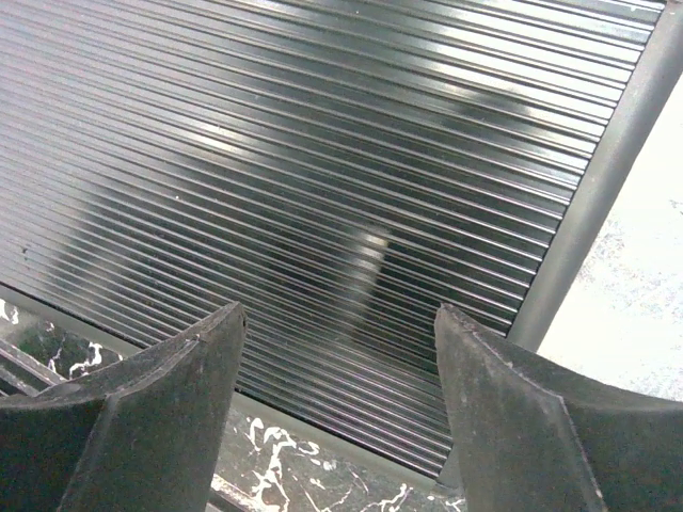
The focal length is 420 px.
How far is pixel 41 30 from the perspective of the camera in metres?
0.162

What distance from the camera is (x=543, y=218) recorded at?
0.430 ft

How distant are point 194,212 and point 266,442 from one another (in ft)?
0.597

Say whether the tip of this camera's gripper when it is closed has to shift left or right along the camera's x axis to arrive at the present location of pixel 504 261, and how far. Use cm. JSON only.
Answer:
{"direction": "right", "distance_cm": 5.5}

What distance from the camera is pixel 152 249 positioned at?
0.588ft

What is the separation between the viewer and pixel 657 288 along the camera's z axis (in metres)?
0.186

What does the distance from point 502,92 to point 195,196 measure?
116 millimetres

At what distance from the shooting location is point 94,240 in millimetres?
188

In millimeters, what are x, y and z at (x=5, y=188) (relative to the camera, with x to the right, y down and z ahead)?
(-157, -34, 193)

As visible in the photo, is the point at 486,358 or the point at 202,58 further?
the point at 202,58

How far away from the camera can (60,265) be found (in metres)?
0.198

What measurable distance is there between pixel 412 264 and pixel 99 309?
0.152 meters

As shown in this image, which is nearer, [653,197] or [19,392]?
[653,197]

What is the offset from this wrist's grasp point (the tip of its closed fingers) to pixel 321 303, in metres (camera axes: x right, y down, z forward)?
(-0.006, -0.003, 0.015)

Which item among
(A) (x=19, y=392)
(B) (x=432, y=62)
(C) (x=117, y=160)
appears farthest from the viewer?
(A) (x=19, y=392)

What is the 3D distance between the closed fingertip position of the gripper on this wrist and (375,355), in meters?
0.027

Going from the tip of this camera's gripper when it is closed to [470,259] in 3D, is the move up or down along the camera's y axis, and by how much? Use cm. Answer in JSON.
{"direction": "up", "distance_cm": 2.0}

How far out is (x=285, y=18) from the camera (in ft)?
0.444

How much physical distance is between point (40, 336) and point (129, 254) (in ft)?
0.659

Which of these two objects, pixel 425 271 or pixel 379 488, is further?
pixel 379 488

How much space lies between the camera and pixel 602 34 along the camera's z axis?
11.3 cm

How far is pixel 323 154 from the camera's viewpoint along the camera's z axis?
0.478 feet

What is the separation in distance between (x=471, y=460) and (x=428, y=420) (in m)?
0.057

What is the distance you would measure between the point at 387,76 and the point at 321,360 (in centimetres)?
10.9

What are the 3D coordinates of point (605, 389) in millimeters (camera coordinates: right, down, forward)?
(48, 24, 75)

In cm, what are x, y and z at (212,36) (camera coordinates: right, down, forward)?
(-4.5, -7.8, 14.4)

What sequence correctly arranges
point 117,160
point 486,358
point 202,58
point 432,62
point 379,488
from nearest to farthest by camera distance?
point 486,358 < point 432,62 < point 202,58 < point 117,160 < point 379,488
